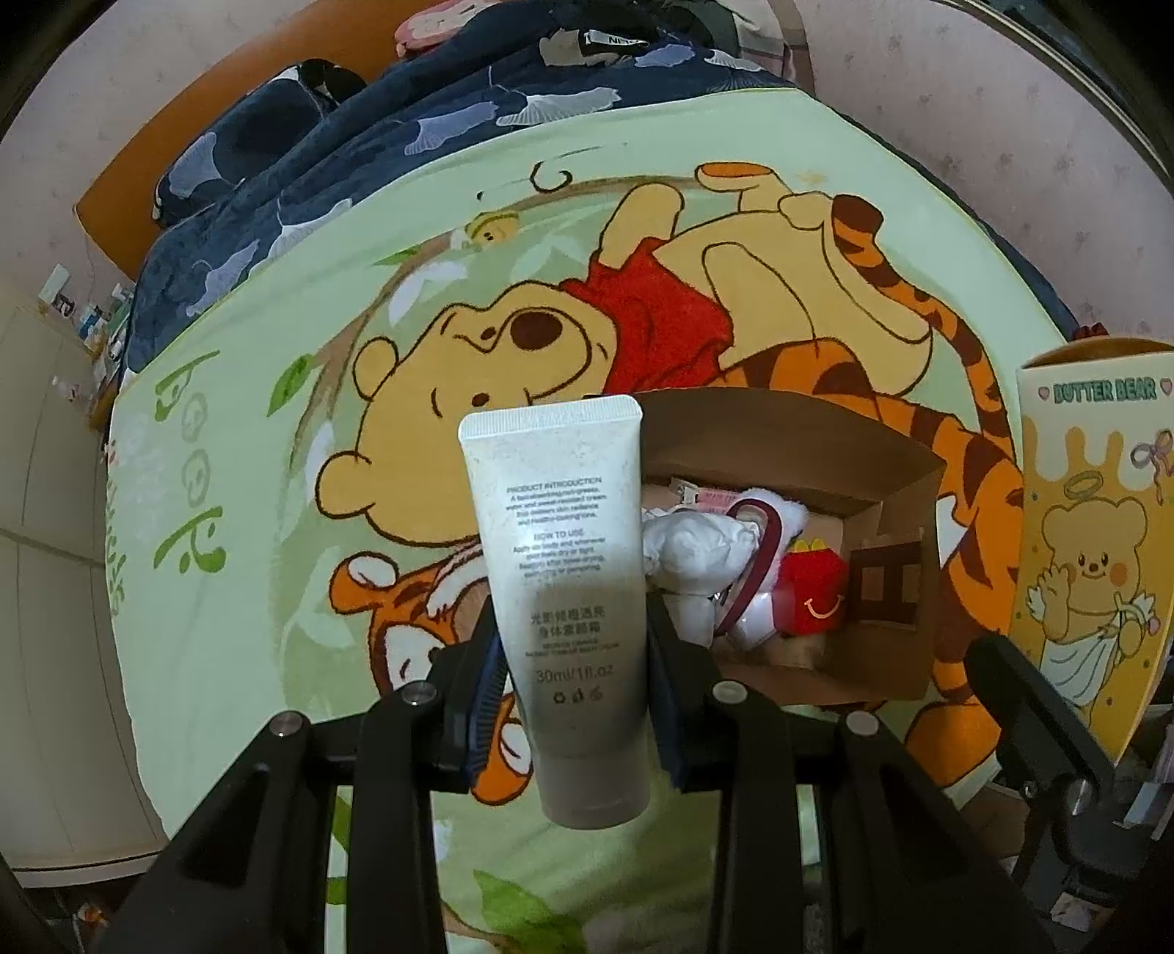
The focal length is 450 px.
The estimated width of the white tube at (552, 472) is 3 cm.
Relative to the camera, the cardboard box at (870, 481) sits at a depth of 27 cm.
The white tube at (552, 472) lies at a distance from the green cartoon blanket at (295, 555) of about 45 cm.
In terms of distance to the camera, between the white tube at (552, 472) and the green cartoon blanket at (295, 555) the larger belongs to the green cartoon blanket.
